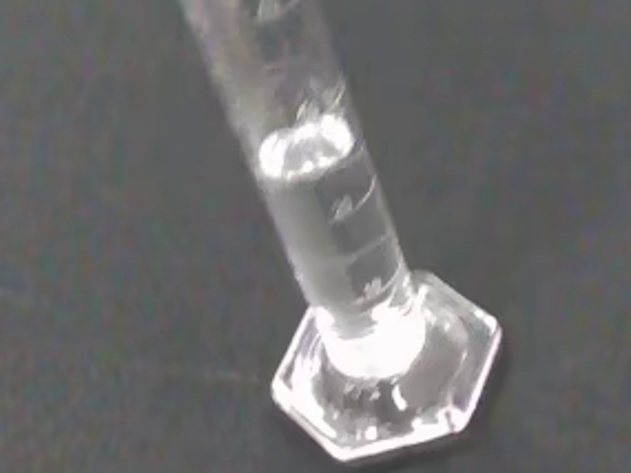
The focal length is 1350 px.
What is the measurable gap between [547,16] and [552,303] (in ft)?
0.41

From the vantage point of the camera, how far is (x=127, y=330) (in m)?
0.40

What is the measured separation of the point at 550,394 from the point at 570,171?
0.08 metres

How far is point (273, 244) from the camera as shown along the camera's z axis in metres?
0.41

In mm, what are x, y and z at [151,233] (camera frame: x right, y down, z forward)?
(-50, -1, 423)

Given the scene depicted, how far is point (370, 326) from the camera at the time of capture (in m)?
0.33

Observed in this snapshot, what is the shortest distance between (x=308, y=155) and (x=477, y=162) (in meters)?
0.12

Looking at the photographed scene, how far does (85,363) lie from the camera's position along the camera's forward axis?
39.2 centimetres

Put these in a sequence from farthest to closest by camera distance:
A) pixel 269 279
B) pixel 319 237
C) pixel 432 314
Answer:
pixel 269 279
pixel 432 314
pixel 319 237

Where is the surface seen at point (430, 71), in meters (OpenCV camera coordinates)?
(0.038, -0.054, 0.443)

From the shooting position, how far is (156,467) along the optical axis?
14.08 inches

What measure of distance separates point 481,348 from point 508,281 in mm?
27

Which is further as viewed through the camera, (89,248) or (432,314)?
(89,248)

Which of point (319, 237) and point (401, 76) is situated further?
point (401, 76)

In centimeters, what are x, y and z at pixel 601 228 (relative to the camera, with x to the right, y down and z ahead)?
(8.0, -0.2, 37.5)

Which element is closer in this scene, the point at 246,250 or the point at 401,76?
the point at 246,250

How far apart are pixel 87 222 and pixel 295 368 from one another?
0.346 ft

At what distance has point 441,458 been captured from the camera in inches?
13.20

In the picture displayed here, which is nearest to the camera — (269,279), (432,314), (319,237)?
(319,237)

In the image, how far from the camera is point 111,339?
39.5 centimetres

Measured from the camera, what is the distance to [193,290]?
401 mm

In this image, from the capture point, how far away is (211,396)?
37.0 cm

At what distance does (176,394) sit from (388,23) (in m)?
0.16
